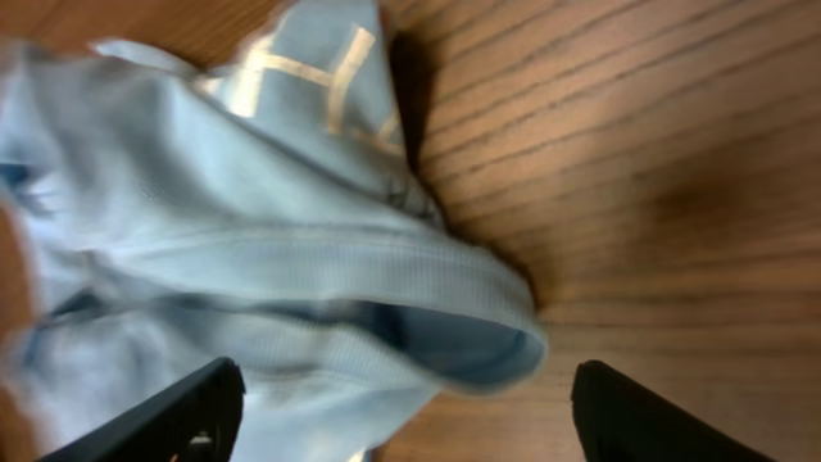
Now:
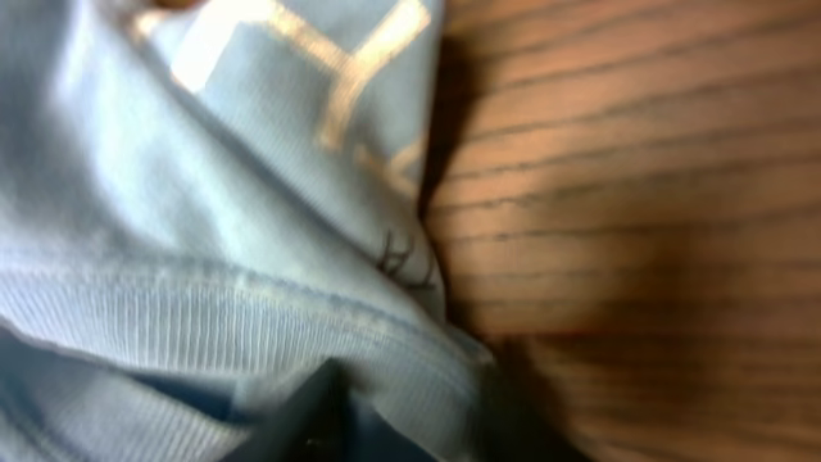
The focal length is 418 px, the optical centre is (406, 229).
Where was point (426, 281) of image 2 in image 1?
[426, 210]
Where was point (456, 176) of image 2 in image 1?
[432, 133]
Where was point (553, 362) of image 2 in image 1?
[530, 249]
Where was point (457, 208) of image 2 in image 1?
[439, 156]
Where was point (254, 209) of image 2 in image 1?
[298, 184]
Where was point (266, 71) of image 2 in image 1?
[284, 97]
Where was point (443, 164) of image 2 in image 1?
[422, 127]
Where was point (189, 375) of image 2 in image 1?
[283, 298]
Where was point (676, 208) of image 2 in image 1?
[587, 116]
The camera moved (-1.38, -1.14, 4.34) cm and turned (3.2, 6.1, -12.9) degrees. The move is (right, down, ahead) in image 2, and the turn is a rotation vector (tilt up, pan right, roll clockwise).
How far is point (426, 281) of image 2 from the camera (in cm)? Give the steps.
Same point in image 1: (426, 210)
Lens distortion: small
Without the rotation = (426, 210) rotated by (-3.2, -6.1, 12.9) degrees = (383, 233)
Disparity in y = 233 - 281 = -48 px
Pixels from centre = 233 - 229 = 4 px
Depth = (focal length * move down - pixels from centre * move ahead) / disparity = (418 * (-1.14) - 4 * 4.34) / (-48) = (-476.52 - 17.36) / (-48) = -493.88 / (-48) = 10.3 cm
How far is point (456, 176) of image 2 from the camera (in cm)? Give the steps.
Same point in image 1: (432, 133)
Lens distortion: small
Without the rotation = (432, 133) rotated by (-3.2, -6.1, 12.9) degrees = (406, 161)
Disparity in x = 406 - 456 = -50 px
Pixels from centre = 406 - 406 = 0 px
Depth = (focal length * move right - pixels from centre * move ahead) / disparity = (418 * (-1.38) - 0 * 4.34) / (-50) = (-576.84 - 0) / (-50) = -576.84 / (-50) = 11.5 cm
